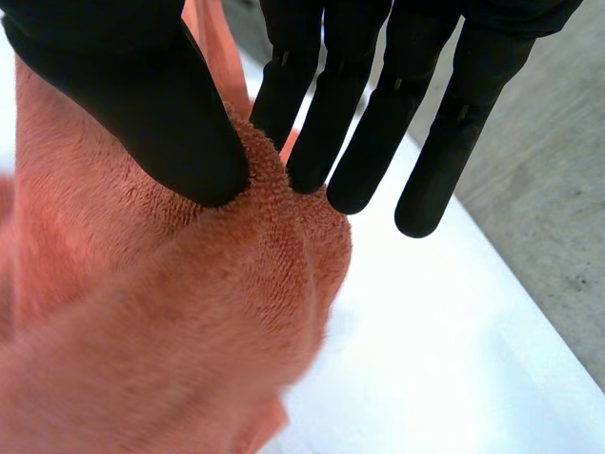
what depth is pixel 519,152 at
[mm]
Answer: 628 mm
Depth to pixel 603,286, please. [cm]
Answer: 55.8 cm
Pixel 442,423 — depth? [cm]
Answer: 33.8 cm
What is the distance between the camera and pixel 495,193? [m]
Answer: 0.661 m
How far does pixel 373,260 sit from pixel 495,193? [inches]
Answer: 14.3 in
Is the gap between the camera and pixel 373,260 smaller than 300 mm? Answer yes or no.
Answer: no
